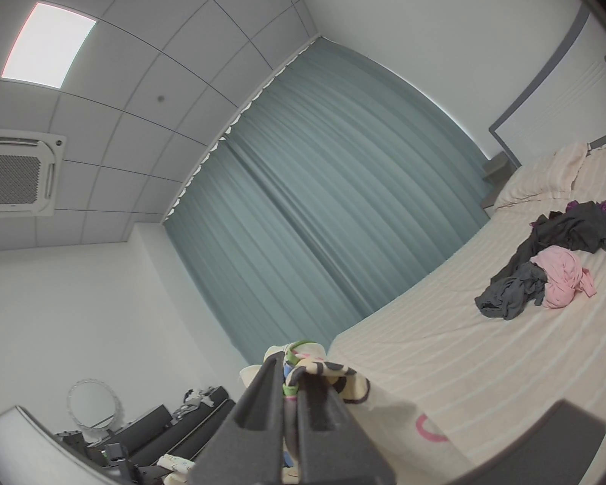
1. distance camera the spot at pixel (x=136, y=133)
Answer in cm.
Close to 136.2 centimetres.
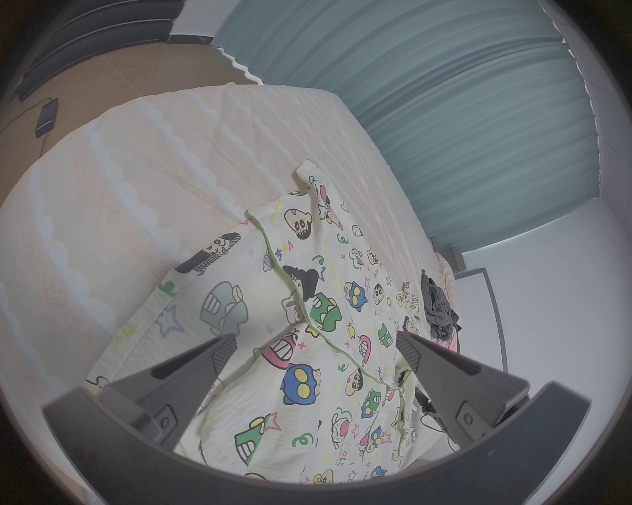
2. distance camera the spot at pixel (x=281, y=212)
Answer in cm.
Close to 20.2 centimetres.
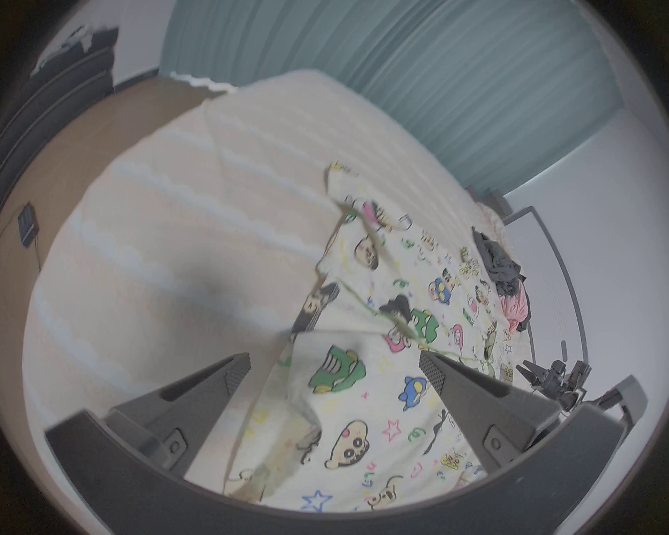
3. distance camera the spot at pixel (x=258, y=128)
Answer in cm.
Close to 21.8 centimetres.
